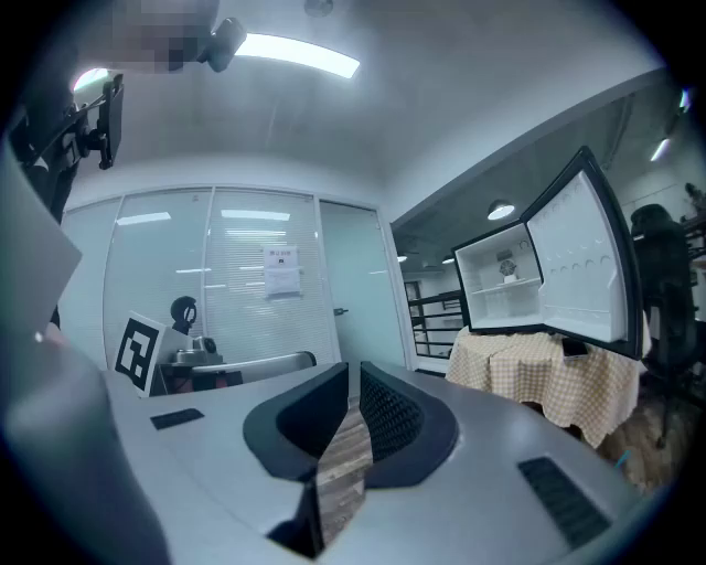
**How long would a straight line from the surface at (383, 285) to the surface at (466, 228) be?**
316.7cm

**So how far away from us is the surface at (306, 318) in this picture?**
150.8cm

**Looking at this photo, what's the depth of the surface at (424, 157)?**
178.0cm

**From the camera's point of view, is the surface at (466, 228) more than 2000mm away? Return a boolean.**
True

